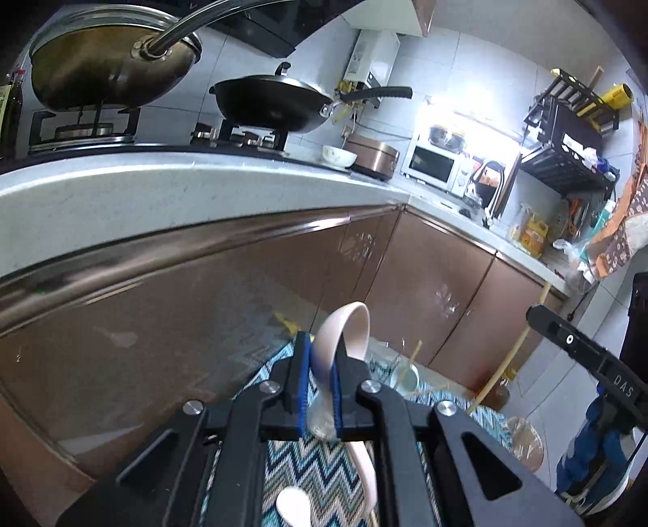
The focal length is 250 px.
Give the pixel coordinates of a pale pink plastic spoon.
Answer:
(348, 328)

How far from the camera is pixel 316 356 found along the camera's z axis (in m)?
0.10

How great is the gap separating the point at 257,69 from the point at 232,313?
0.89 m

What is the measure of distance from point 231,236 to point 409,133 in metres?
1.57

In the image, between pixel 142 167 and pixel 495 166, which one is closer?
pixel 142 167

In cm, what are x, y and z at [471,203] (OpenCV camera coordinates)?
(90.6, -41.9, 125.7)

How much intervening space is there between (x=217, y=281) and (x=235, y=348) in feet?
0.44

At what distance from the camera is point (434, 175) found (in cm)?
133.5

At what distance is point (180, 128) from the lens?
0.58 metres

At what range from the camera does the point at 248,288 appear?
28.9 cm

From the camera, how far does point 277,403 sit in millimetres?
75

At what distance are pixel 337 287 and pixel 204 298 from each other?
448mm

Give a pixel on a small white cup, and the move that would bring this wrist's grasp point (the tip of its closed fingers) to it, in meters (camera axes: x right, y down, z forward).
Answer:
(405,379), offset (0.129, 0.127, 0.210)

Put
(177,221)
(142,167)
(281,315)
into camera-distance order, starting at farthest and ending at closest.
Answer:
(281,315)
(177,221)
(142,167)

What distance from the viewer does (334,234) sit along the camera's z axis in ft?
1.48

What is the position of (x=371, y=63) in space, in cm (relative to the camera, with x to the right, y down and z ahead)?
(27.5, -112.3, 95.4)

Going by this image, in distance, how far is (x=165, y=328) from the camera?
0.19 metres

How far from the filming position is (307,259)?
0.40 meters

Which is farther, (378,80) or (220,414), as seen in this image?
(378,80)
